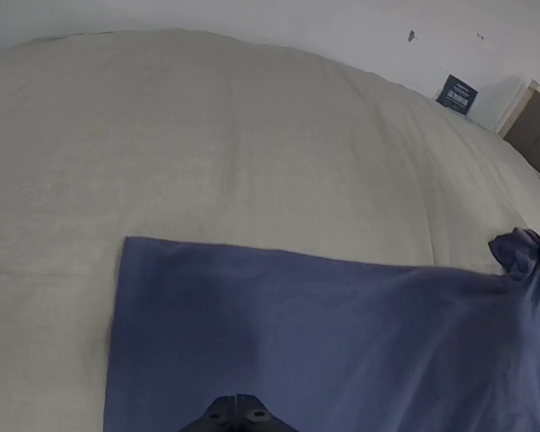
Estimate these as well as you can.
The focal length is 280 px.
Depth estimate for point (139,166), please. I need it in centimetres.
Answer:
26.3
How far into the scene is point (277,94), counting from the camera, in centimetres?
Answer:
45.2
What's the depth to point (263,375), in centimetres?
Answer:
16.3
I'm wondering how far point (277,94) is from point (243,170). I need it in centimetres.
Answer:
22.7
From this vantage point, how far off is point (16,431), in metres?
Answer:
0.091
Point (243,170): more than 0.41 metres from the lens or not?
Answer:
No.
